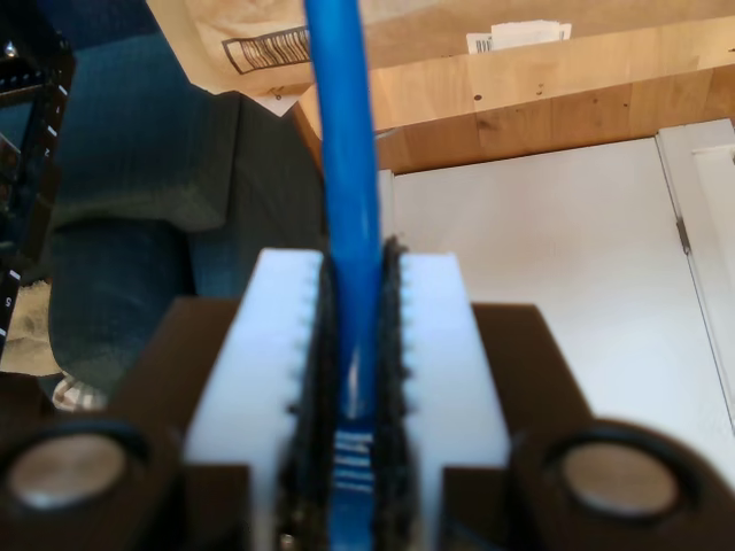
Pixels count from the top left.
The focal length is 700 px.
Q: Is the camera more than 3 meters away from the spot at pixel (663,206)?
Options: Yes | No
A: No
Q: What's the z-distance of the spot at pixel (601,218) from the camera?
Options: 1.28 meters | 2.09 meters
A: 2.09 meters
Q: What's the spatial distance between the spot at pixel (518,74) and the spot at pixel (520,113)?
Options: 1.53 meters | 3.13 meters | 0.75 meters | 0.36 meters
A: 1.53 meters
